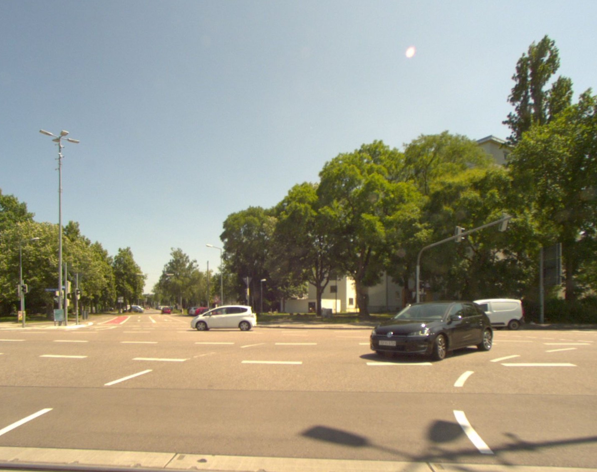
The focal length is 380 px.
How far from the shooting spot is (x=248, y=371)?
8264mm

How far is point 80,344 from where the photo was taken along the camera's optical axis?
45.0ft

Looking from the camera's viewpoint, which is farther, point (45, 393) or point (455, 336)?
point (455, 336)

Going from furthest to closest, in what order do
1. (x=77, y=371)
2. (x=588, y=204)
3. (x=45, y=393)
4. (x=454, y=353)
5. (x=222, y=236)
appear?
(x=222, y=236) > (x=588, y=204) > (x=454, y=353) > (x=77, y=371) > (x=45, y=393)

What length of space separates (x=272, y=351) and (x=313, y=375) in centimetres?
389

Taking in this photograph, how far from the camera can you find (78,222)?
54.4m

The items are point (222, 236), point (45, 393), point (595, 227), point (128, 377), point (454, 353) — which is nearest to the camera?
point (45, 393)

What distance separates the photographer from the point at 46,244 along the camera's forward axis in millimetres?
42689

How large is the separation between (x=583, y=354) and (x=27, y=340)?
20.9 metres

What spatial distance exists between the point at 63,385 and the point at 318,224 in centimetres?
2838

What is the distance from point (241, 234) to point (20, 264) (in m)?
36.5

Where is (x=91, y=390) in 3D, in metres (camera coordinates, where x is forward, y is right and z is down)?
(6.53, -3.95, 2.89)

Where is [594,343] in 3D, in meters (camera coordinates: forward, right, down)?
(14.15, 10.76, 3.99)

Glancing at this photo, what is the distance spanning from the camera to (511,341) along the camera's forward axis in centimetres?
1531

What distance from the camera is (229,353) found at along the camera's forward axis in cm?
1134

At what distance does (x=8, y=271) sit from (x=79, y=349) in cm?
3959

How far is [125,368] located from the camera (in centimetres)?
851

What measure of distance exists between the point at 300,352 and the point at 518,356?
6215 millimetres

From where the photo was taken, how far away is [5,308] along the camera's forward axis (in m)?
60.5

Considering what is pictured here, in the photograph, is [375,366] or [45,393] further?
[375,366]

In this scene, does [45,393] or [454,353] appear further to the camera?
[454,353]

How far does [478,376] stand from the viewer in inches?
309

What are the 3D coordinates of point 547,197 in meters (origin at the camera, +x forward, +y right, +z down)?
(27.21, 16.30, -2.22)
